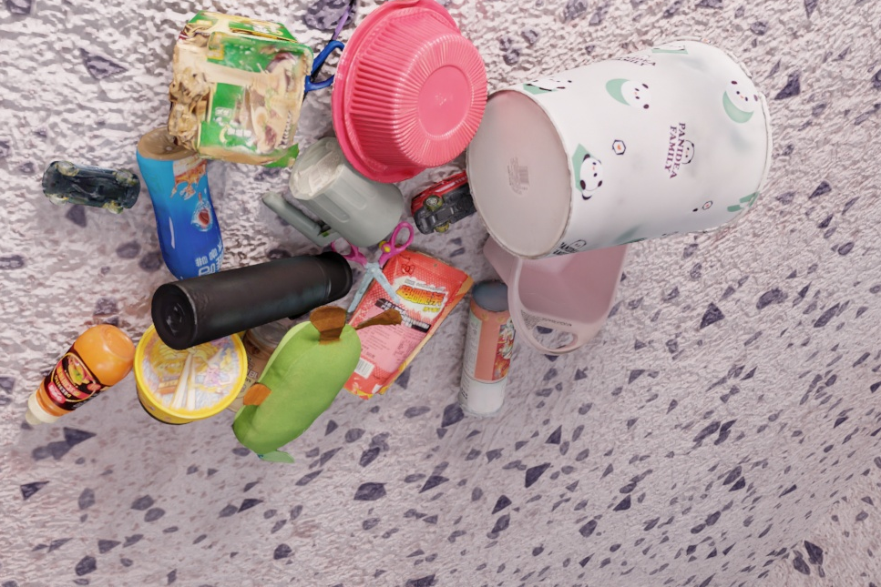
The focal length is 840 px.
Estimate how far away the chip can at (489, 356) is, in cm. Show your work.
Edges: (497, 280), (479, 416)
Physical span across the line of sight ≈ 19.8 cm
Span in the image = sqrt((497 - 479)^2 + (416 - 280)^2) = 137 px
Distance from the camera = focal length * physical span / span in the image = 840 * 19.8 / 137 = 121.4 cm
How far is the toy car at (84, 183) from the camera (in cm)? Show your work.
Edges: (41, 178), (139, 194)
Physical span across the line of sight ≈ 9.5 cm
Span in the image = sqrt((139 - 41)^2 + (194 - 178)^2) = 99 px
Distance from the camera = focal length * physical span / span in the image = 840 * 9.5 / 99 = 80.6 cm
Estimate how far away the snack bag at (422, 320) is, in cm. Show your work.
Edges: (445, 262), (344, 388)
Physical span across the line of sight ≈ 21.0 cm
Span in the image = sqrt((445 - 344)^2 + (388 - 262)^2) = 161 px
Distance from the camera = focal length * physical span / span in the image = 840 * 21.0 / 161 = 109.6 cm
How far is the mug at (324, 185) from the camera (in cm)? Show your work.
Edges: (293, 164), (387, 237)
Physical span across the line of sight ≈ 13.0 cm
Span in the image = sqrt((387 - 293)^2 + (237 - 164)^2) = 119 px
Distance from the camera = focal length * physical span / span in the image = 840 * 13.0 / 119 = 91.8 cm
